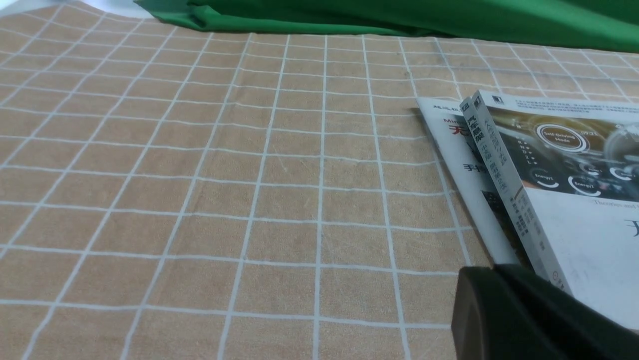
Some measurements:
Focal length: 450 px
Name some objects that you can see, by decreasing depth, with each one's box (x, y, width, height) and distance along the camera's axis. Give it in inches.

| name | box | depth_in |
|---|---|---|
| white book | [417, 98, 109, 166] | 16.9 |
| white book | [461, 90, 178, 240] | 12.8 |

